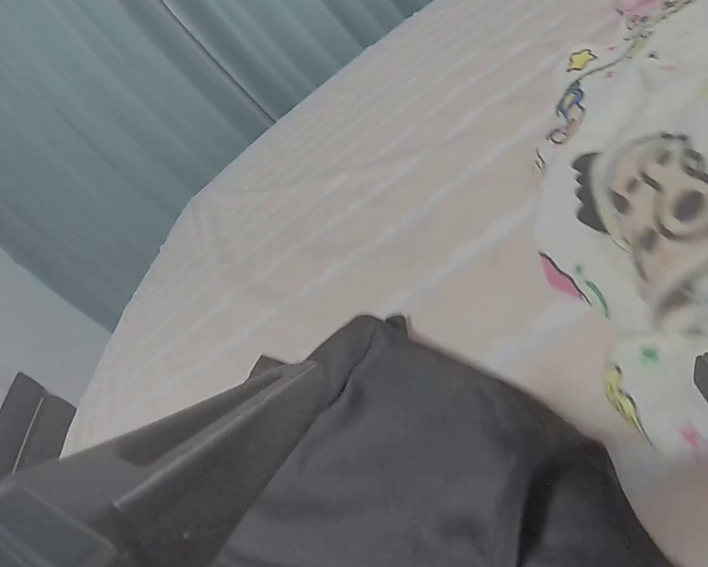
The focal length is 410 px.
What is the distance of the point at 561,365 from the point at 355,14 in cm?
138.9

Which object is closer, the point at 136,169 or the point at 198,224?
the point at 198,224

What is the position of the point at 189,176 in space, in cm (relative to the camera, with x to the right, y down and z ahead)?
(-69.1, -39.9, 167.5)

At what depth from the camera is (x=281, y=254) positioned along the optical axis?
46.7cm

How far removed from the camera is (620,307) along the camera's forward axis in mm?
131

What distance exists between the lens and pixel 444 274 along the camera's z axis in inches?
9.88

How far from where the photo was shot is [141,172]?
1674 mm

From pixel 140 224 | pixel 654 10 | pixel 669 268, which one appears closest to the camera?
pixel 669 268

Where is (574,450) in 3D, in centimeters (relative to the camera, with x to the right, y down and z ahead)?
(7.1, 6.2, 12.9)

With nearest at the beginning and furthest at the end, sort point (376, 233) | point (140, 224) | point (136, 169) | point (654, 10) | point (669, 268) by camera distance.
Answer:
point (669, 268) < point (654, 10) < point (376, 233) < point (136, 169) < point (140, 224)

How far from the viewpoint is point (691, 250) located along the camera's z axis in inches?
2.73

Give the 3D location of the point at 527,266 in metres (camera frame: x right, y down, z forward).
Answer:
(0.089, -0.006, 0.203)

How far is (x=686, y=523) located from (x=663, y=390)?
4.8cm

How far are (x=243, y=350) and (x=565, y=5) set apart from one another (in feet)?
1.60

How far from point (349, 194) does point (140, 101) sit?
4.714 feet

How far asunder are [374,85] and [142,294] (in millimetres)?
732

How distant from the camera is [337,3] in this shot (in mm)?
1176

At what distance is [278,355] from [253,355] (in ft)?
0.13

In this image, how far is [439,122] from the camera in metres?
0.38

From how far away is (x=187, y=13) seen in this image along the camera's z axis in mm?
1226

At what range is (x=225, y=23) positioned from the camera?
49.06 inches

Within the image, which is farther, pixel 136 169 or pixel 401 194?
pixel 136 169

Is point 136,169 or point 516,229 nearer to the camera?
point 516,229
